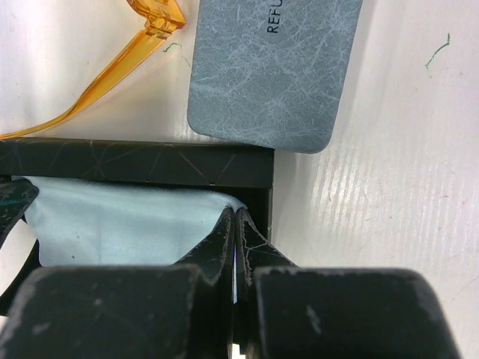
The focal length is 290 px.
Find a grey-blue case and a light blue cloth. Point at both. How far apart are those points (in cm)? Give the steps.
Grey-blue case: at (270, 75), depth: about 12.2 cm
Light blue cloth: at (120, 225), depth: about 17.6 cm
Offset across the image: about 11.1 cm
Depth offset = 17.6 - 12.2 = 5.4 cm
Distance = sqrt(offset across the image^2 + depth offset^2) = sqrt(11.1^2 + 5.4^2) = 12.3 cm
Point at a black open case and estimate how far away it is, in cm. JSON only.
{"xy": [135, 161], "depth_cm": 14.7}
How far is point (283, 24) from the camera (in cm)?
11.8
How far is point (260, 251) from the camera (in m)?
0.089
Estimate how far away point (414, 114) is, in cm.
14.5
